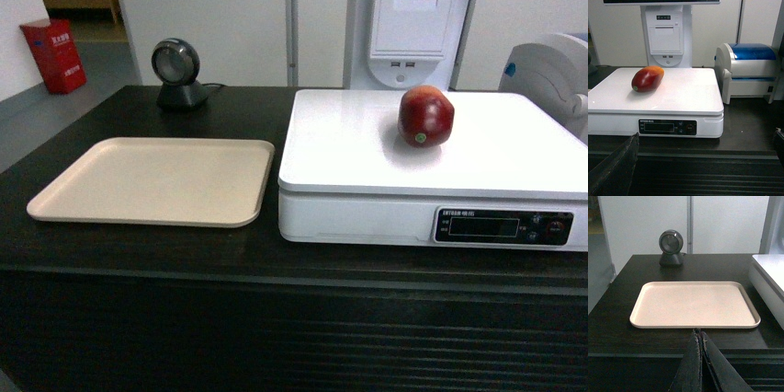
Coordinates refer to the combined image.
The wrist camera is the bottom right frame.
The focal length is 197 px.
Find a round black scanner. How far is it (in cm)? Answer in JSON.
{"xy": [672, 247], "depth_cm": 74.3}
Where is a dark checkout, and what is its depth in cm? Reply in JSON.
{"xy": [617, 317], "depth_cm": 48.4}
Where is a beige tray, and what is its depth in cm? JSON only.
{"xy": [695, 304], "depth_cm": 52.8}
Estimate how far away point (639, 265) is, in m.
0.79
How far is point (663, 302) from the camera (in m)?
0.54
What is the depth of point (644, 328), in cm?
44.0
